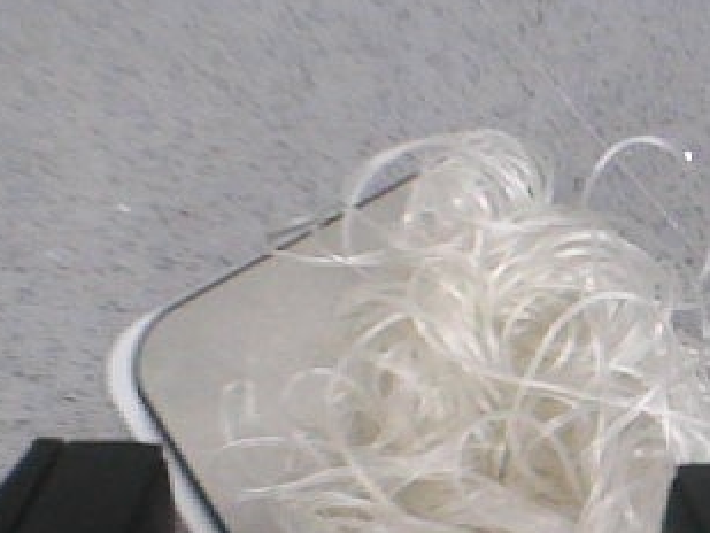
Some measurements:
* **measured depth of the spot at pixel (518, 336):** 28 cm.
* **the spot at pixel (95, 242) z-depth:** 39 cm.
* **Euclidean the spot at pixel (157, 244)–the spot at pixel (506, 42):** 15 cm.
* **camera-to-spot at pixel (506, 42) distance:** 43 cm.
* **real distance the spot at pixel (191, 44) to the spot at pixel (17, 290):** 12 cm.
